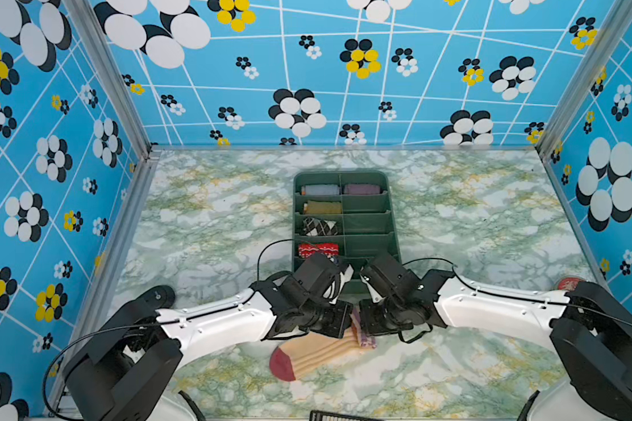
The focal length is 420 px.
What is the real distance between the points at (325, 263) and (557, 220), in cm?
69.9
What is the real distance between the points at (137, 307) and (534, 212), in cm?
97.3
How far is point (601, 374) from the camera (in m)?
0.441
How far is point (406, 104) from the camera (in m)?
1.162
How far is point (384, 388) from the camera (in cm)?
81.9
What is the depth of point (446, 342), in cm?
87.2
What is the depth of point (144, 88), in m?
1.111
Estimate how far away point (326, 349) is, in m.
0.855
